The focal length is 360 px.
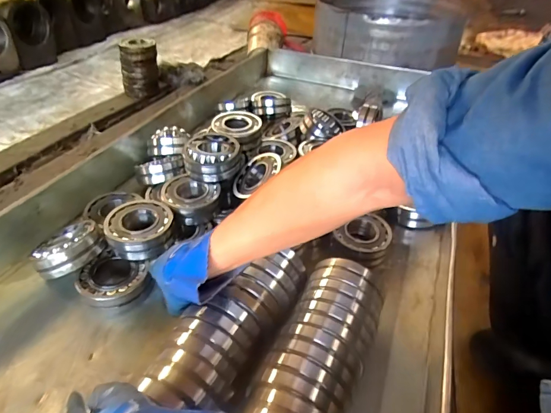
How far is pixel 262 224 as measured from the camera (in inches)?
15.06

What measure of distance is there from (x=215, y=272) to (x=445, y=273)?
445 millimetres

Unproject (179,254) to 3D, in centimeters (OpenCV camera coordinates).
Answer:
(-12.8, 6.4, 48.1)

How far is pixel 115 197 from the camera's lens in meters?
0.758

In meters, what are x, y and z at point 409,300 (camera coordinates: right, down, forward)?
(0.232, 0.163, 0.626)

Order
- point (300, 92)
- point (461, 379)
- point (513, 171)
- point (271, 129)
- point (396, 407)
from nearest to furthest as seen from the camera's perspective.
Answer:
point (513, 171) → point (396, 407) → point (461, 379) → point (271, 129) → point (300, 92)

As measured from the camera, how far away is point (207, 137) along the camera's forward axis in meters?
0.802

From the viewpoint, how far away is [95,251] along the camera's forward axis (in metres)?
0.630

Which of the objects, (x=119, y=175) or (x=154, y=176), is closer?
(x=154, y=176)

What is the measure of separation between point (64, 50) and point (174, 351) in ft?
7.686

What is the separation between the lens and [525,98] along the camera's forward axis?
220mm

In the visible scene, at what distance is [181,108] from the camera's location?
108.6 centimetres

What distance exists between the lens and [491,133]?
0.233m

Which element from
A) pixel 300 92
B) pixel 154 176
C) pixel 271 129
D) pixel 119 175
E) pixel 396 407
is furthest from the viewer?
pixel 300 92

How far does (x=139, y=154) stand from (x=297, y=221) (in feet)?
2.200

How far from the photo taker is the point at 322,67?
1.455m

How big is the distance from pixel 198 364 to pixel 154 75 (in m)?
1.198

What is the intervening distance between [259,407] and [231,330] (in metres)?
0.100

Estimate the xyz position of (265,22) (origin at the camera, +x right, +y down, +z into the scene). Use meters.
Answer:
(-0.048, -0.905, 1.779)

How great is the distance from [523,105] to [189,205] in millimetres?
581

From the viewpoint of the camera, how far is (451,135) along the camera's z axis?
252mm

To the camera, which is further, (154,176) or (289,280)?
(154,176)

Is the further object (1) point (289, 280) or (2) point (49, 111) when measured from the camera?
(2) point (49, 111)
